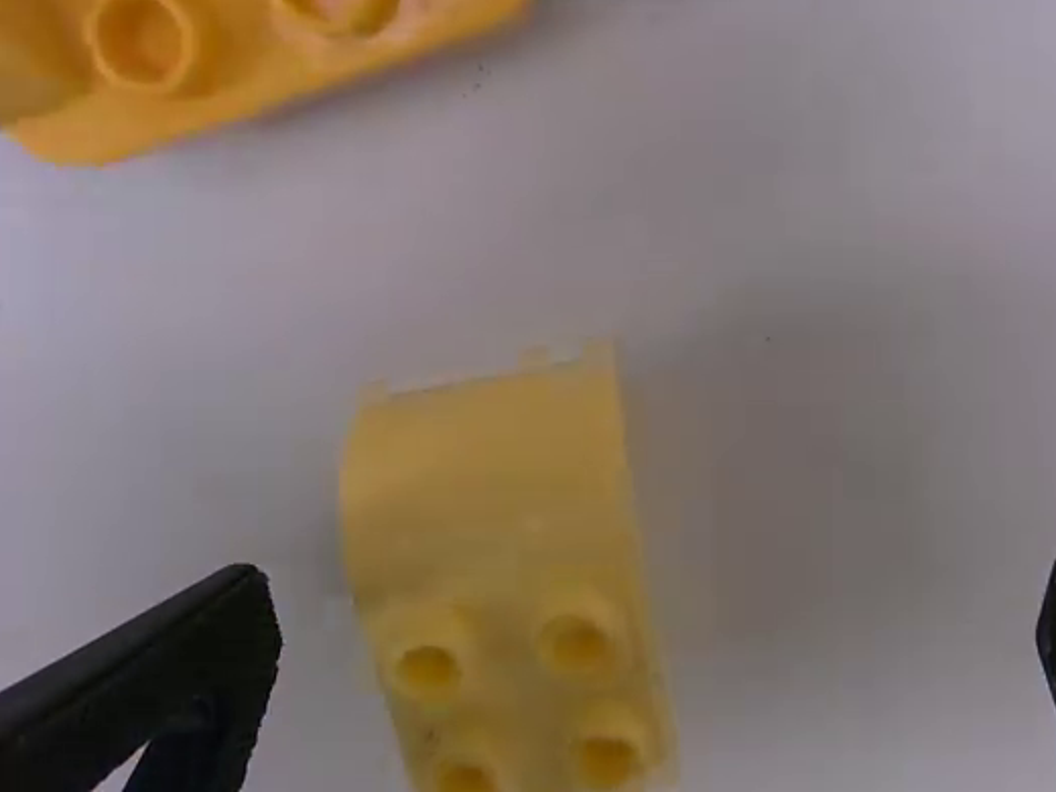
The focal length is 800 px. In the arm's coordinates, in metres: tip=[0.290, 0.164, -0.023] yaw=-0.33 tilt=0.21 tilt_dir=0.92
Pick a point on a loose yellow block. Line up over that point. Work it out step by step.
Loose yellow block: at (496, 518)
Going straight down, the gripper lands at: (655, 606)
Offset right in the picture ≈ -0.017 m
Offset up in the picture ≈ 0.016 m
Picture right, in the arm's axes = (cos(yaw), sin(yaw)) = (cos(-0.33), sin(-0.33)) = (0.946, -0.324)
Picture up, in the arm's axes = (-sin(yaw), cos(yaw)) = (0.324, 0.946)
Move = offset right · picture right + offset up · picture up = -0.017 · (0.946, -0.324) + 0.016 · (0.324, 0.946) = (-0.011, 0.021) m
Goal = tip + move = (0.290, 0.164) + (-0.011, 0.021) = (0.279, 0.185) m
Length of the move = √((-0.011)² + 0.021²) = 0.024 m
Already lined up (within 0.02 m)? 0.024 ≥ 0.02, so no
